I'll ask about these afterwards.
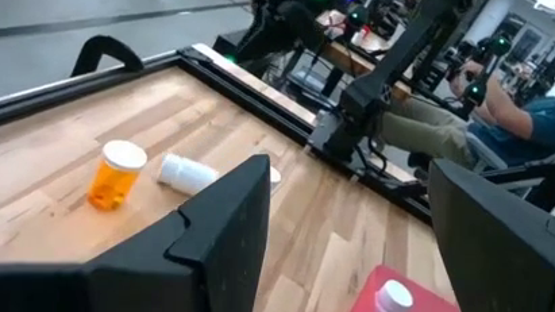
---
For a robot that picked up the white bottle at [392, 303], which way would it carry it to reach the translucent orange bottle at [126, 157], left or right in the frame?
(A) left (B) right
(A) left
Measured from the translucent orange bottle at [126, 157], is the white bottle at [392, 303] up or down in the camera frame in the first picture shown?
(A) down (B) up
(A) down
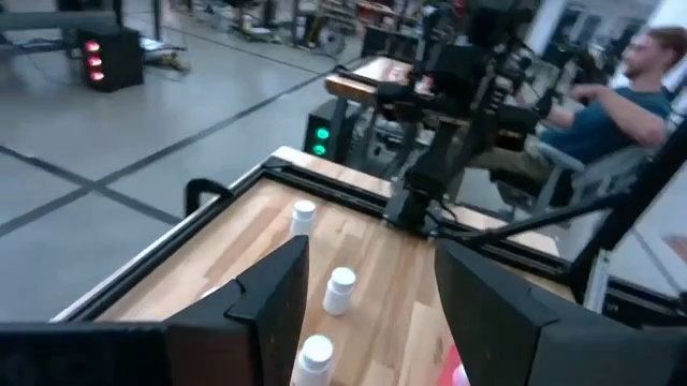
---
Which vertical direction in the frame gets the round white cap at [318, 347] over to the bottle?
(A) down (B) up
(B) up
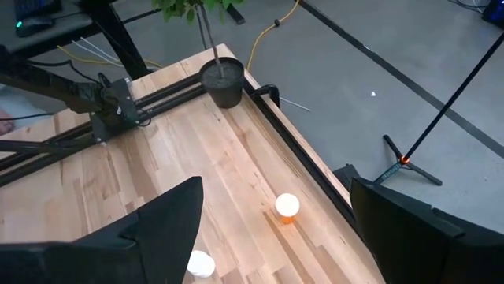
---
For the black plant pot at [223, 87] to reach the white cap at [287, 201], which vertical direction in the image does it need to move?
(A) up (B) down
(B) down
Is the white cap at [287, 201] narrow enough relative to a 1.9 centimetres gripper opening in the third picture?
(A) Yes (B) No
(B) No
